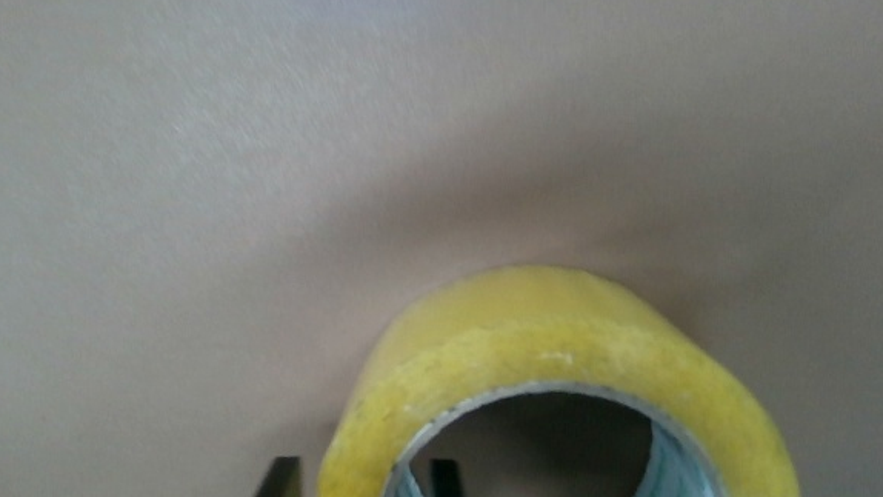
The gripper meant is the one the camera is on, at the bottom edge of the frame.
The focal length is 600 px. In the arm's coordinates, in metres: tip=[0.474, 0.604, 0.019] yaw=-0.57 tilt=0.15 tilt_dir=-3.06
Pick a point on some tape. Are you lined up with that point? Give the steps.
Tape: pixel (557, 445)
Going straight down, the gripper lands at: (367, 494)
Offset right in the image ≈ 0.056 m
Offset up in the image ≈ 0.002 m
Image right, in the arm's axes = (cos(yaw), sin(yaw)) = (cos(-0.57), sin(-0.57)) = (0.842, -0.540)
Image up, in the arm's axes = (-sin(yaw), cos(yaw)) = (0.540, 0.842)
Move = offset right × image right + offset up × image up = 0.056 × (0.842, -0.540) + 0.002 × (0.540, 0.842) = (0.048, -0.029) m
Target = tip + move = (0.474, 0.604) + (0.048, -0.029) = (0.522, 0.575) m
Distance to move = √(0.048² + (-0.029)²) = 0.056 m
Lined up (within 0.02 m)? 0.056 ≥ 0.02, so no
